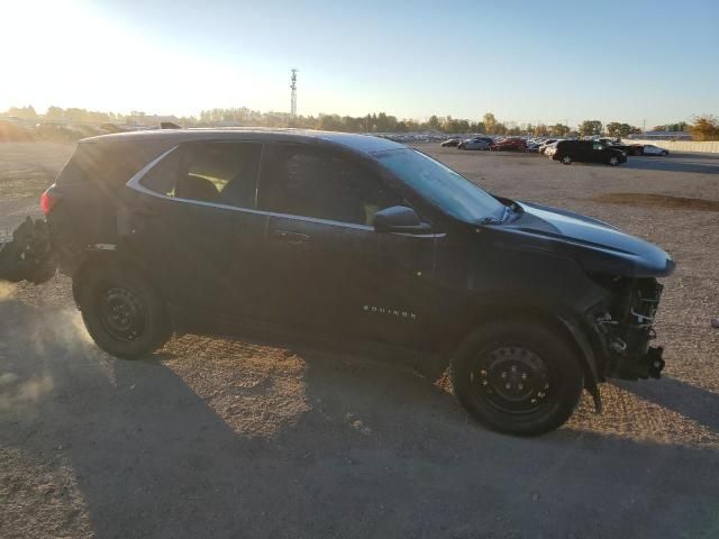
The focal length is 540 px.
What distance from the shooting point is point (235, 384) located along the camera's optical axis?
13.5 feet

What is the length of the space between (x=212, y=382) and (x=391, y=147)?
2.28 metres

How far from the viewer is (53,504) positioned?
112 inches

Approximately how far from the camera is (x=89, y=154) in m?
4.57

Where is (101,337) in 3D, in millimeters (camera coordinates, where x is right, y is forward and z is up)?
(-2159, 4562, -569)

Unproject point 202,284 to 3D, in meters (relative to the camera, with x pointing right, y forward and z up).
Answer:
(-1.19, 4.12, -0.11)

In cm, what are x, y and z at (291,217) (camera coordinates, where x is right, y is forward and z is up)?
(-47, 378, 36)

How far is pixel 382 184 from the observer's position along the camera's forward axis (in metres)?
3.64

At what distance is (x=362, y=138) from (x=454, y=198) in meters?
0.93

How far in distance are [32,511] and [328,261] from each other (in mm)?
2152

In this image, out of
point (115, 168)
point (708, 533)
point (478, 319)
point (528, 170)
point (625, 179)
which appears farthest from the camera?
point (528, 170)

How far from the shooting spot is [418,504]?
2.87 m

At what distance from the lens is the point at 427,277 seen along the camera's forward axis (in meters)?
3.44

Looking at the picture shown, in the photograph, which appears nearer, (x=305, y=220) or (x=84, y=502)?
(x=84, y=502)

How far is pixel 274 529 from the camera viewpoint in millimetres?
2674

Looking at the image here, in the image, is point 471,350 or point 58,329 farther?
point 58,329

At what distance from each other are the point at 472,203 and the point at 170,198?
2289mm

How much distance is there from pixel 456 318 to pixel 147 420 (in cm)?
216

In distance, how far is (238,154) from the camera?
4.05m

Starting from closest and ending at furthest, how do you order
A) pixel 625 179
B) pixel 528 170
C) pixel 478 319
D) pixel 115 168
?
pixel 478 319 → pixel 115 168 → pixel 625 179 → pixel 528 170

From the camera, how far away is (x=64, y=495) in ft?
9.56

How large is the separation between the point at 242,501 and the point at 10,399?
2.17 m
